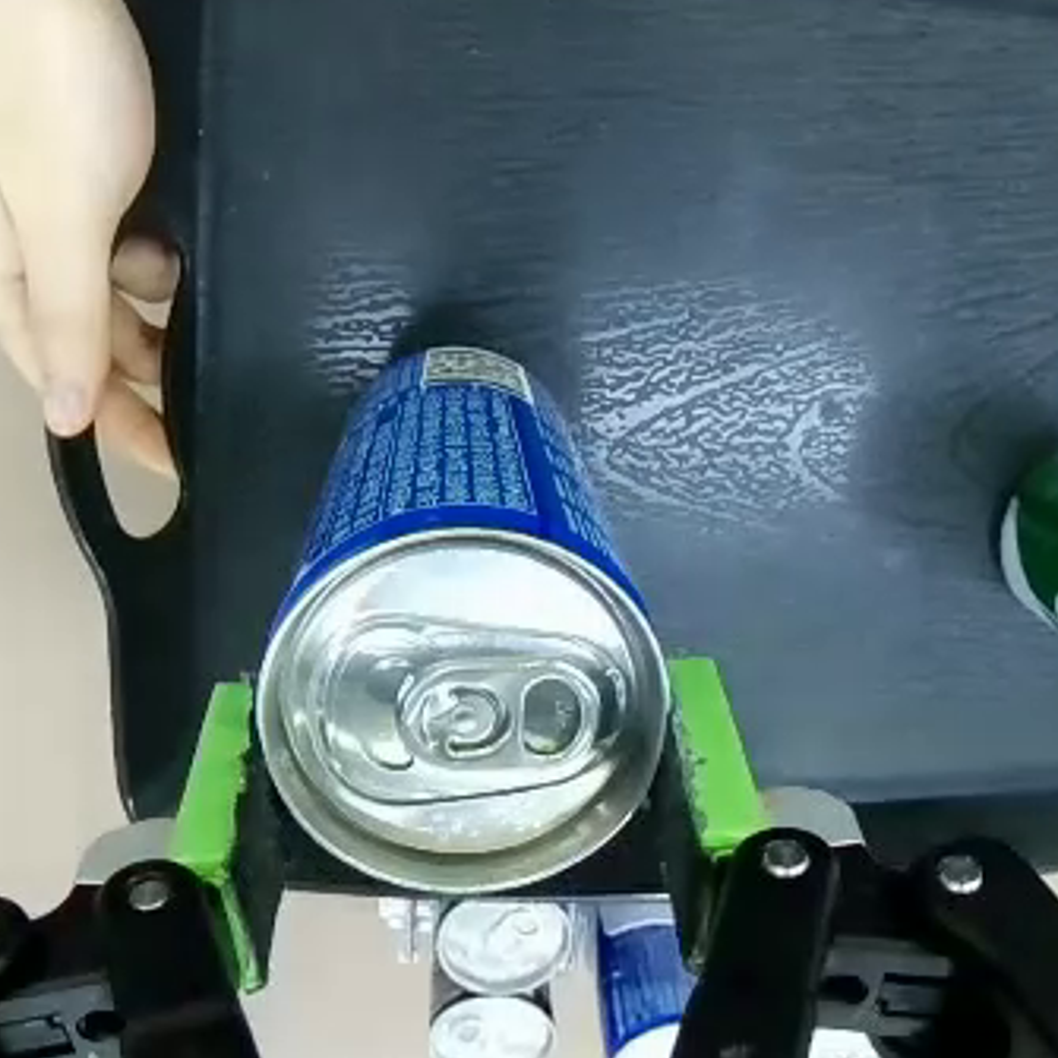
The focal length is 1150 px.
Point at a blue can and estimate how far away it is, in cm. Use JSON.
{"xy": [459, 601], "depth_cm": 13.7}
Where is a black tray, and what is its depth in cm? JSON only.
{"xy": [794, 90], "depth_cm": 28.7}
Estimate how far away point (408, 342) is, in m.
0.307
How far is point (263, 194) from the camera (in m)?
0.304
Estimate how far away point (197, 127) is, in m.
0.299
